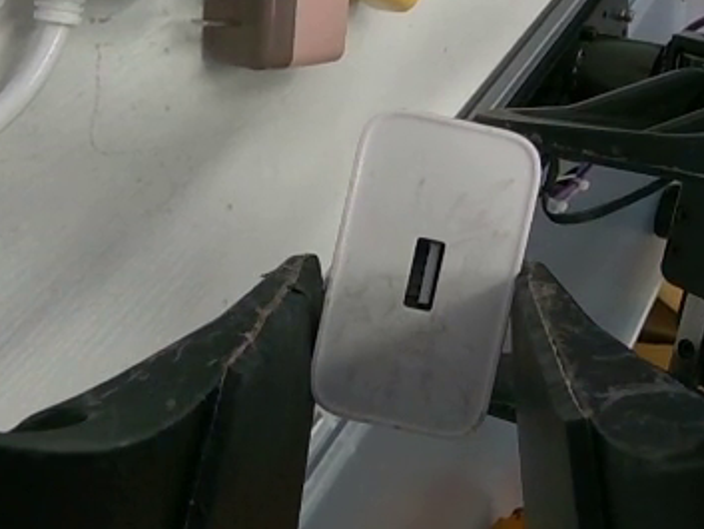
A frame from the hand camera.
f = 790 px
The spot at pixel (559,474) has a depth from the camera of 73 millimeters.
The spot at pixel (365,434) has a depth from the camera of 435 millimeters.
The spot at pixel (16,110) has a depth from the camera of 198 millimeters.
